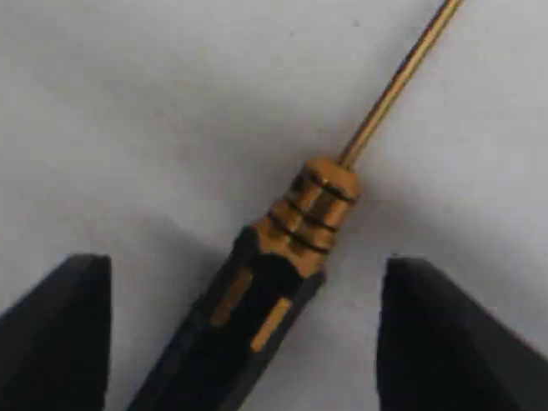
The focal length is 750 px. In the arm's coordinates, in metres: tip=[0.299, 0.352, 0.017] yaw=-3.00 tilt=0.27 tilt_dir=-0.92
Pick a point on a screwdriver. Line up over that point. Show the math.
Screwdriver: pixel (272, 283)
Spot straight below the gripper: (256, 274)
Gap right in the picture ~ 0.003 m
Gap up in the picture ~ -0.001 m
Picture right, in the arm's axes = (cos(yaw), sin(yaw)) = (cos(-3.00), sin(-3.00)) = (-0.990, -0.141)
Picture up, in the arm's axes = (-sin(yaw), cos(yaw)) = (0.141, -0.990)
Move = gap right * picture right + gap up * picture up = 0.003 * (-0.990, -0.141) + (-0.001) * (0.141, -0.990) = (-0.003, 0.001) m
New position = tip + move = (0.299, 0.352) + (-0.003, 0.001) = (0.296, 0.353) m
Length of the move = sqrt((-0.003)**2 + 0.001**2) = 0.003 m
Lined up to begin with (within 0.02 m)? 0.003 < 0.02, so yes
